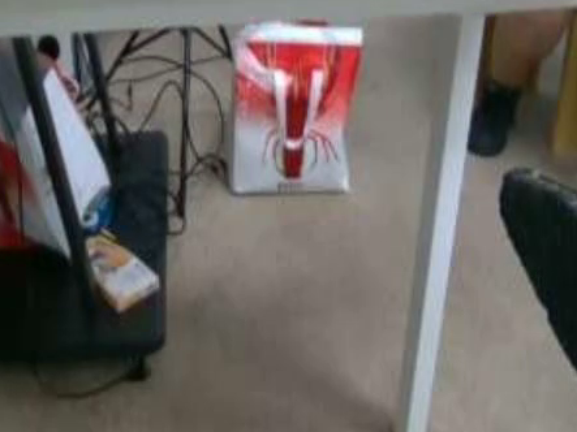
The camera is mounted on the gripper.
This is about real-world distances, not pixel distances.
the point at [25, 128] to the point at [54, 277] straight line:
0.25 meters.
distance camera to the point at [4, 355]:
1.03 meters.
the point at [470, 44] depth from viewpoint:
0.78 meters.
proximity winner the point at [551, 34] vs the point at [25, 128]:
The point at [25, 128].
the point at [54, 277] z-depth:
1.16 meters.
